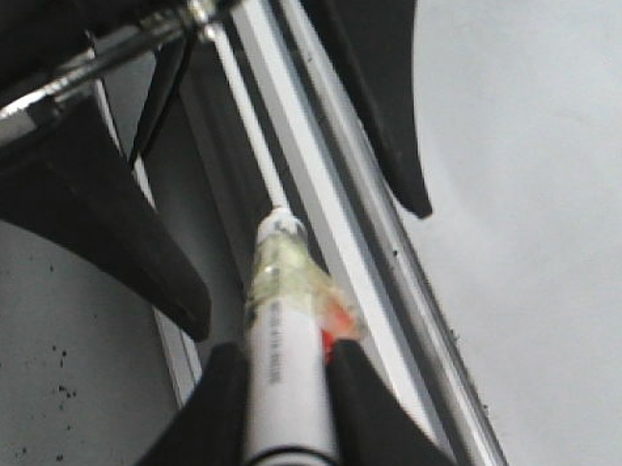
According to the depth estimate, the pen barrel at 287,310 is 11.9 centimeters from the camera.
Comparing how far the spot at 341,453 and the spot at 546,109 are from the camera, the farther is the spot at 546,109.
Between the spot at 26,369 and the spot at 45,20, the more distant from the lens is the spot at 26,369.
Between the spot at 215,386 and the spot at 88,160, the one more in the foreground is the spot at 215,386.
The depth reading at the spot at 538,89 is 24.1 centimeters.
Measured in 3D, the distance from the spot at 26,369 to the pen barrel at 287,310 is 104.1 centimeters.
